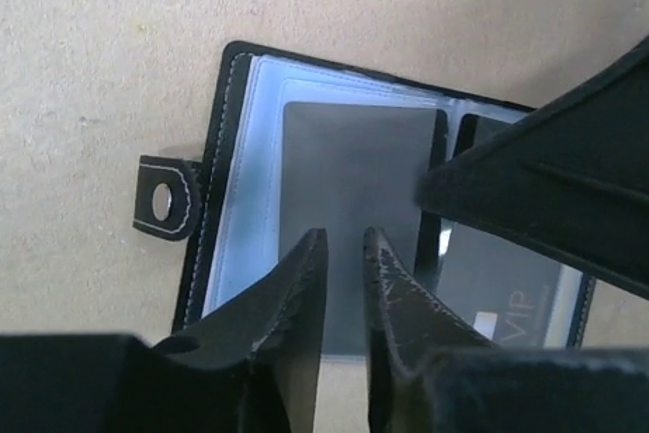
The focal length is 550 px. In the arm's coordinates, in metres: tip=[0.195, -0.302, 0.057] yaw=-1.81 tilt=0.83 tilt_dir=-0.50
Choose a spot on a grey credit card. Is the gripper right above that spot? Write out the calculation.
Grey credit card: at (354, 158)
Going straight down, the gripper lands at: (319, 218)
Gap right in the image ≈ 0.012 m
Gap up in the image ≈ 0.020 m
Image right, in the arm's axes = (cos(yaw), sin(yaw)) = (cos(-1.81), sin(-1.81)) = (-0.237, -0.972)
Image up, in the arm's axes = (-sin(yaw), cos(yaw)) = (0.972, -0.237)
Move = gap right × image right + gap up × image up = 0.012 × (-0.237, -0.972) + 0.020 × (0.972, -0.237) = (0.017, -0.016) m
New position = tip + move = (0.195, -0.302) + (0.017, -0.016) = (0.212, -0.318) m
Distance to move = √(0.017² + (-0.016)²) = 0.023 m
Lined up (within 0.02 m)? 0.023 ≥ 0.02, so no
